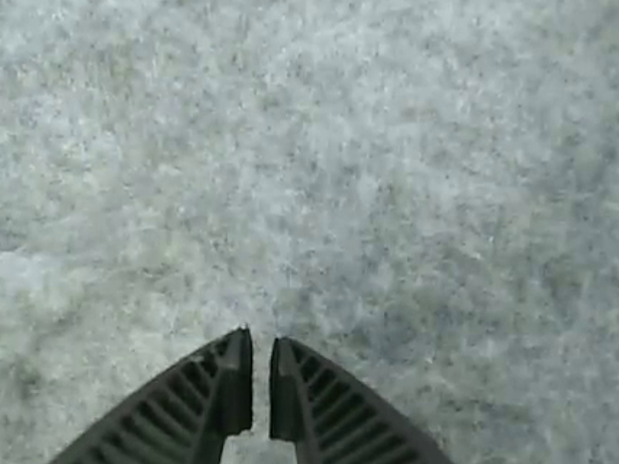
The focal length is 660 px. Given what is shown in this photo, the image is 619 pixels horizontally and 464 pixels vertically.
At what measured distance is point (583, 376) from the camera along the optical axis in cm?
14.3

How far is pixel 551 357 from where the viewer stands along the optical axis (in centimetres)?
14.4

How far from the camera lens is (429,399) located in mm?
145

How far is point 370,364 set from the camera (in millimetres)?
143

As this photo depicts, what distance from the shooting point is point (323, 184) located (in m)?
0.14

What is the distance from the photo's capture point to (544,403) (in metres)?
0.14

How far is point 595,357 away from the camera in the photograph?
143 mm

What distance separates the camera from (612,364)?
14.3 cm

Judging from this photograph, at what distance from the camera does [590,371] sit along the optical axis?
0.469 ft
